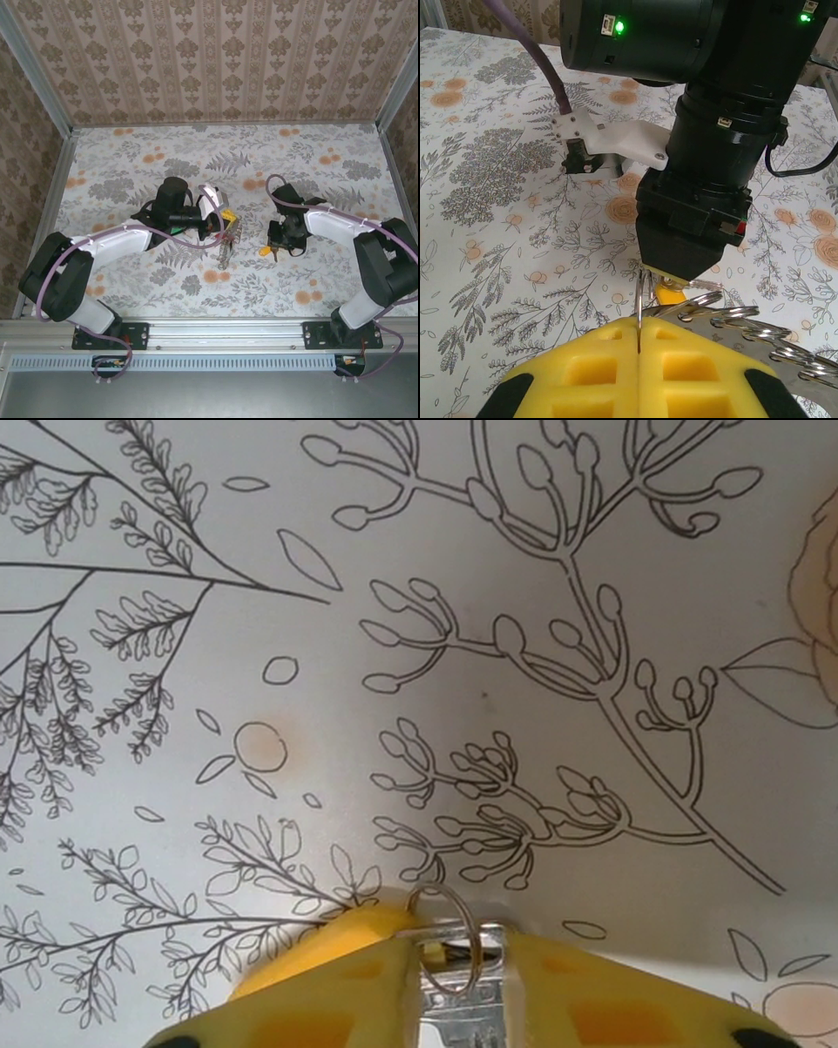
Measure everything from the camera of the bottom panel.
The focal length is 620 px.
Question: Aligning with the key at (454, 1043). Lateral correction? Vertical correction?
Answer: left by 0 inches, then down by 1 inch

